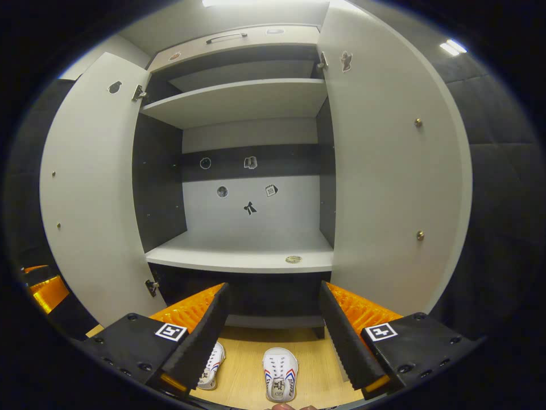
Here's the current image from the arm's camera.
(1) camera to the open shoe cabinet at (x=247, y=251) distance pls
Round it. Tell me briefly.
Solution: It's roughly 0.44 m from the lens.
(2) camera to the point at (x=132, y=254) distance pls
Round it. Tell me briefly.
Solution: It's roughly 0.33 m from the lens.
(3) camera to the point at (x=336, y=265) distance pls
Round it. Tell me briefly.
Solution: It's roughly 0.31 m from the lens.
(4) camera to the point at (x=329, y=149) distance pls
Round it. Tell me briefly.
Solution: It's roughly 0.43 m from the lens.
(5) camera to the point at (x=265, y=128) distance pls
Round it. Tell me briefly.
Solution: It's roughly 0.58 m from the lens.
(6) camera to the point at (x=166, y=171) distance pls
Round it. Tell me briefly.
Solution: It's roughly 0.53 m from the lens.
(7) Is the camera more than 0.2 m away from the point at (x=401, y=158)? (Y/N)
Solution: N.
